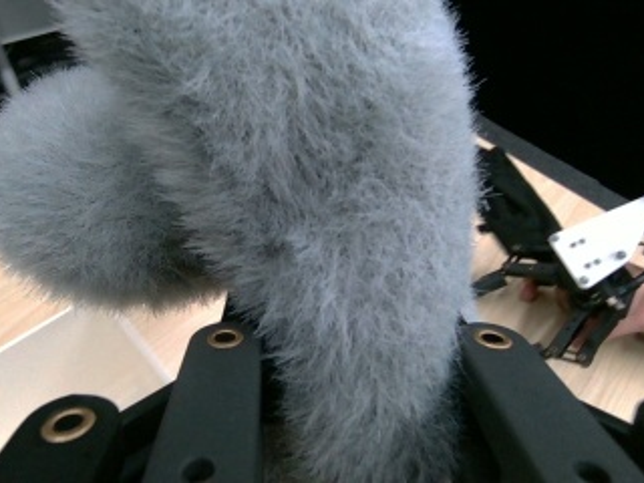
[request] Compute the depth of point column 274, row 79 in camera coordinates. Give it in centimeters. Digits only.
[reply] 6.2
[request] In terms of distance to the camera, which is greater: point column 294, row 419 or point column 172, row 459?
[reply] point column 294, row 419
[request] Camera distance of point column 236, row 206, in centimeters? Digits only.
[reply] 6.8
